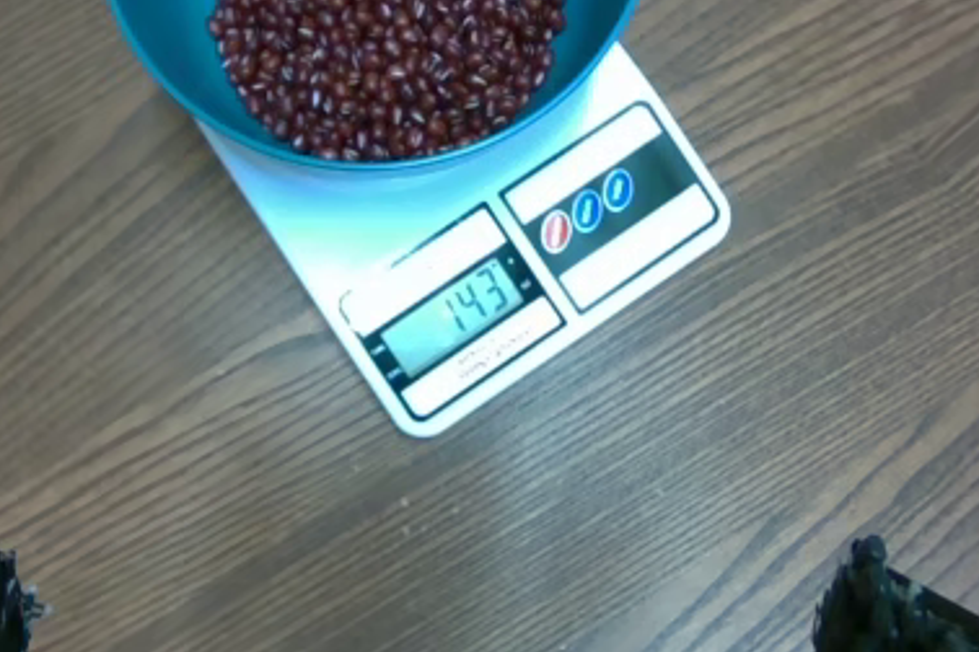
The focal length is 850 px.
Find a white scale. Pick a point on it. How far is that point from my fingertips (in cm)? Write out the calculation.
Where the fingertips would meet: pixel (428, 600), depth ≈ 9.5 cm
White scale: pixel (470, 260), depth ≈ 31.5 cm
Forward = object depth - fingertip depth = 31.5 - 9.5 = 22.0 cm
Right of the fingertips ≈ 1.3 cm
Down from the fingertips ≈ -5.0 cm
Distance = √(forward² + right² + down²) = √(22.0² + 1.3² + (-5.0)²) = 22.6 cm
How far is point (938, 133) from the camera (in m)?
0.341
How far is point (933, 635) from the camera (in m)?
0.079
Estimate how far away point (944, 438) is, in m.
0.325
